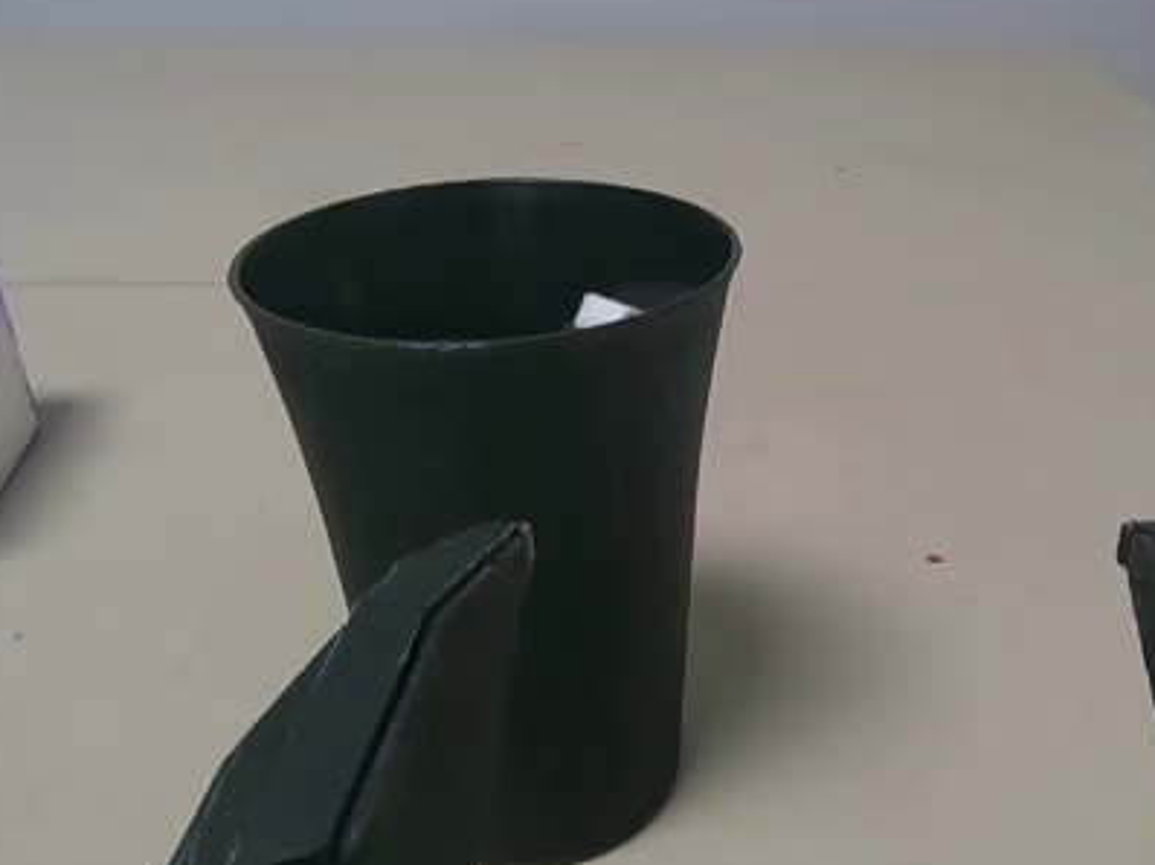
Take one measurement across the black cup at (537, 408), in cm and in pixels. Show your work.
Real span ≈ 13.1 cm
Endpoints: (454, 183), (675, 779)
Span in the image = √((675 − 454)² + (779 − 183)²) = 636 px
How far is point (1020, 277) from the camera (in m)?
0.521
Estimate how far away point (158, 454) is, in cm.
36.8
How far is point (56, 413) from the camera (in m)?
0.394
